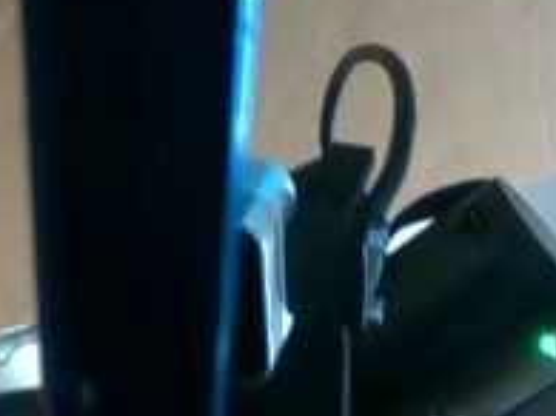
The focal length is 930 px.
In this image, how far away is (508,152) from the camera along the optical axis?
904 mm

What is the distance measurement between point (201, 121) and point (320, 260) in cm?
15.8

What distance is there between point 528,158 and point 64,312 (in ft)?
2.914

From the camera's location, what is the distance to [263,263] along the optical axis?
0.565 ft

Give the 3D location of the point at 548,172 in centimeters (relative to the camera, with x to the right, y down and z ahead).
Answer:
(25.0, -3.4, 92.2)

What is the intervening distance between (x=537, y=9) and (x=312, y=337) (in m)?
0.668

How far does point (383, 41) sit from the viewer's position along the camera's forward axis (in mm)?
824

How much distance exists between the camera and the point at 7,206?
882 millimetres

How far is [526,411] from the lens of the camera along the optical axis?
0.903 feet

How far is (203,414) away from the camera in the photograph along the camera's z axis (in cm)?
6.1

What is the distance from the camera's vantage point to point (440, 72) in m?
0.849

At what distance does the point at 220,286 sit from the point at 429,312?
0.703 feet

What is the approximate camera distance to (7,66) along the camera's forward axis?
2.628 feet

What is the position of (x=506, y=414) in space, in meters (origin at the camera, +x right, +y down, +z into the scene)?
(0.063, 0.058, 0.275)

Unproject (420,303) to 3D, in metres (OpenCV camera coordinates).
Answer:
(0.038, 0.026, 0.266)

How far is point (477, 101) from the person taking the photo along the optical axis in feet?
2.849
